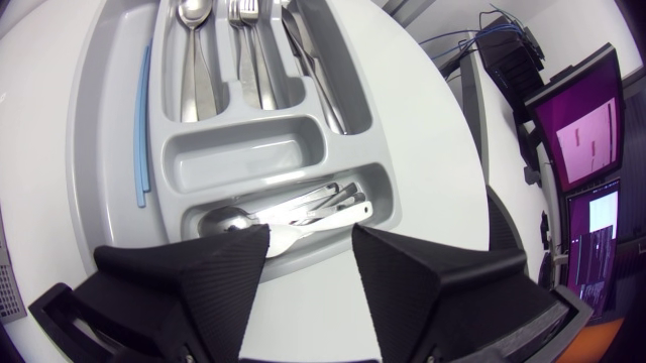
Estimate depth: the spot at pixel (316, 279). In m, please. 0.251 m
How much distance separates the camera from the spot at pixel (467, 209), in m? 0.372 m
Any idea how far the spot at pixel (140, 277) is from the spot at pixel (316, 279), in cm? 24.0 cm
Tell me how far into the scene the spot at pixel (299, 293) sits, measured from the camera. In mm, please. 239 mm
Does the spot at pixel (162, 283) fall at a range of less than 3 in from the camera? yes
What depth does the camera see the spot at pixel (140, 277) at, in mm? 40 mm
